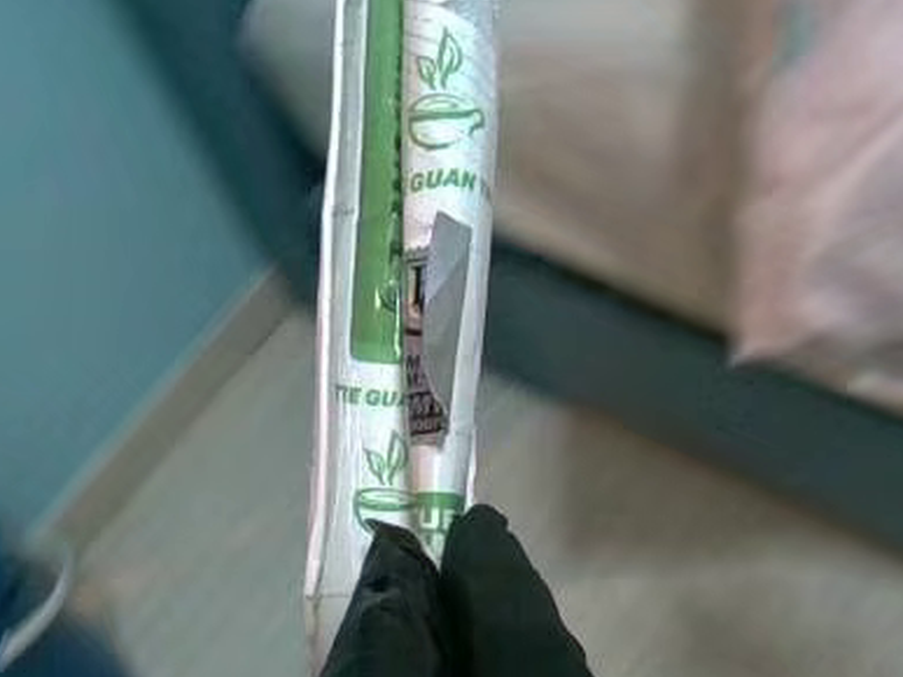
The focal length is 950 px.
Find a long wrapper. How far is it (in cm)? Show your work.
Pixel: (404, 208)
Edges: (318, 280), (485, 290)
Apparent size = sqrt((485 - 318)^2 + (290 - 280)^2) = 167 px
True size: about 2.4 cm
Depth = focal length * true size / apparent size = 950 * 2.4 / 167 = 13.7 cm
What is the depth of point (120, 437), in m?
1.027
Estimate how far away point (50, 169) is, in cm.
82.8
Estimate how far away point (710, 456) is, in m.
0.778
